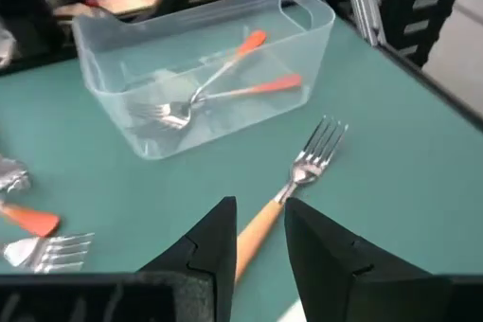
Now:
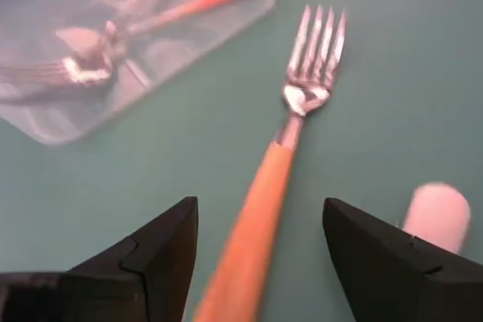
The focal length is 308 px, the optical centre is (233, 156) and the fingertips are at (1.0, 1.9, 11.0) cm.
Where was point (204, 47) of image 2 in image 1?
[253, 120]
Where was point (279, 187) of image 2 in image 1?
[267, 226]
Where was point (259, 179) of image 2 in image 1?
[256, 220]
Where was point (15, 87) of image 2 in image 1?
[131, 118]
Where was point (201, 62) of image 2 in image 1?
[247, 131]
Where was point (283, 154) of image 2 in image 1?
[276, 208]
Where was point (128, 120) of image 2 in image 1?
[193, 157]
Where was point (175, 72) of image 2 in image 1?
[230, 133]
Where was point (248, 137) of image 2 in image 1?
[259, 191]
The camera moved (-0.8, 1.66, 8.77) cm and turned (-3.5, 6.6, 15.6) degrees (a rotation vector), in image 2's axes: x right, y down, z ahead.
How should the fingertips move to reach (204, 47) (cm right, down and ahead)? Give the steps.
Match in image 1: (253, 120)
Lens distortion: small
Corrected for the turn = (253, 120) rotated by (3.5, -6.6, -15.6) degrees = (205, 102)
Shift in y = 102 - 47 = 55 px
Pixels from centre = 102 - 156 = -54 px
Depth = (focal length * move down - pixels from centre * move ahead) / shift = (308 * 1.66 - (-54) * 8.77) / 55 = (511.28 - (-473.58)) / 55 = 984.86 / 55 = 17.9 cm
Right of the camera = (x - centre x) * depth / focal length = (204 - 233) * 17.9 / 308 = -1.7 cm
Down from the camera = (y - centre y) * depth / focal length = (47 - 156) * 17.9 / 308 = -6.3 cm
Offset = (right, down, depth) - fingertips = (-1.7, -6.3, 17.9) - (1.0, 1.9, 11.0) = (-2.7, -8.2, 6.9) cm
Would the fingertips close on that exact spot? no
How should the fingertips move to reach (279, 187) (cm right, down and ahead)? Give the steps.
Match in image 1: (267, 226)
Lens distortion: small
Corrected for the turn = (267, 226) rotated by (3.5, -6.6, -15.6) degrees = (246, 199)
Shift in x = 246 - 279 = -33 px
Pixels from centre = 246 - 233 = 13 px
Depth = (focal length * move right - pixels from centre * move ahead) / shift = (308 * (-0.8) - 13 * 8.77) / (-33) = (-246.4 - 114.01) / (-33) = -360.41 / (-33) = 10.9 cm
Right of the camera = (x - centre x) * depth / focal length = (279 - 233) * 10.9 / 308 = 1.6 cm
Down from the camera = (y - centre y) * depth / focal length = (187 - 156) * 10.9 / 308 = 1.1 cm
Offset = (right, down, depth) - fingertips = (1.6, 1.1, 10.9) - (1.0, 1.9, 11.0) = (0.6, -0.8, -0.1) cm
Would the fingertips close on that exact spot? yes
